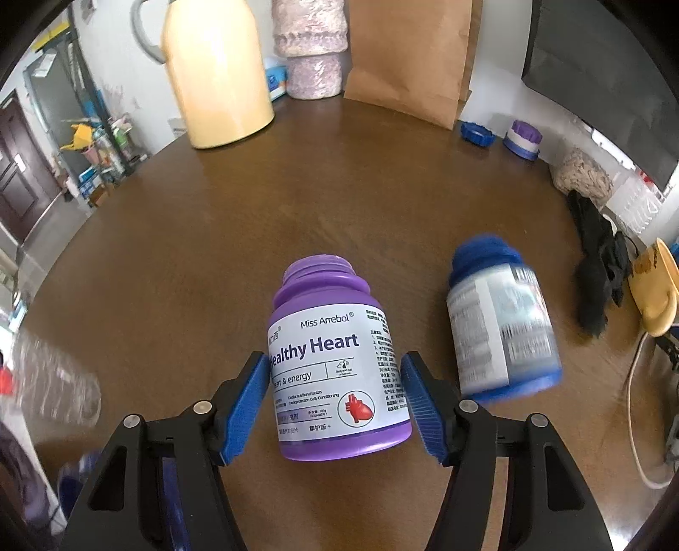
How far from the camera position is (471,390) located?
0.112 metres

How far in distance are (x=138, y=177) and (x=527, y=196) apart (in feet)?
1.800

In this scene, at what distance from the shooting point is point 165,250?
0.699ft

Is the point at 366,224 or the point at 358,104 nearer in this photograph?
the point at 366,224

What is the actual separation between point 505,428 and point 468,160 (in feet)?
1.031

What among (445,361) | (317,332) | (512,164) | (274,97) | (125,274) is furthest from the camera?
(274,97)

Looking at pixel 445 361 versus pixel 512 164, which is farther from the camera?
pixel 512 164

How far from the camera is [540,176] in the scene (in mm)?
268

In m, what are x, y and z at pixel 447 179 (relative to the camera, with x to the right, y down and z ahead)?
(0.122, -0.118, 0.250)

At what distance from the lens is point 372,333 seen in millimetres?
109

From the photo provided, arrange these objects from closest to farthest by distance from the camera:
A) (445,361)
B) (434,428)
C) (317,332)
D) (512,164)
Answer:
(434,428) < (317,332) < (445,361) < (512,164)

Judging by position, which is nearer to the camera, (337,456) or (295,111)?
(337,456)

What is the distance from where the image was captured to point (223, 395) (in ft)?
0.274

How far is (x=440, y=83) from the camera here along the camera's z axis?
268mm

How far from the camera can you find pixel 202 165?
0.284 metres

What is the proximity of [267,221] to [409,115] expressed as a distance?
299 mm

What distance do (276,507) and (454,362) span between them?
0.147 metres

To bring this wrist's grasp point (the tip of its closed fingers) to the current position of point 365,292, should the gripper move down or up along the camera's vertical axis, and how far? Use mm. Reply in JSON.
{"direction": "up", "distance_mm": 34}

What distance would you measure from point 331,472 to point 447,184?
0.276m

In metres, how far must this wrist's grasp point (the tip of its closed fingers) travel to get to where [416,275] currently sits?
0.096

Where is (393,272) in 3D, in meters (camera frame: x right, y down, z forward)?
(0.043, -0.011, 0.190)

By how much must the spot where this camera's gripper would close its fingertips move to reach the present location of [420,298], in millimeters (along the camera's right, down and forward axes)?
(59, -28, 50)

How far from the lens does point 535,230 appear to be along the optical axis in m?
0.212

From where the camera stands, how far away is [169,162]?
0.303m

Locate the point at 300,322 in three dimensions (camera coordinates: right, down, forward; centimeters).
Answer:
(-1.5, 1.5, 10.9)

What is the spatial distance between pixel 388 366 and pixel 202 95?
36.5cm

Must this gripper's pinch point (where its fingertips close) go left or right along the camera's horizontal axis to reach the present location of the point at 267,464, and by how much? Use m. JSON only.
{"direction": "left", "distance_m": 0.042}
